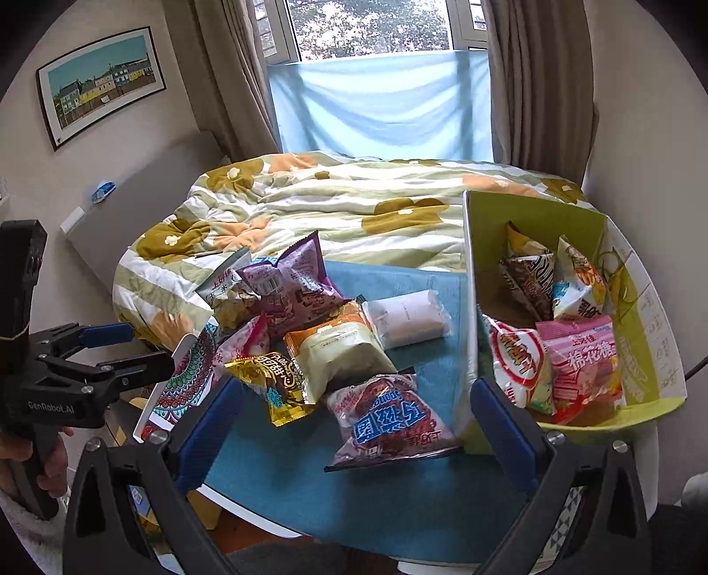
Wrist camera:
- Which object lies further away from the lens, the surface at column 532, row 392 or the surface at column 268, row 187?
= surface at column 268, row 187
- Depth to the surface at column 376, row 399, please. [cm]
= 22.5
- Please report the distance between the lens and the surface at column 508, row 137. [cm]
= 101.1
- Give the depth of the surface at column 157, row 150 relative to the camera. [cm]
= 100.3
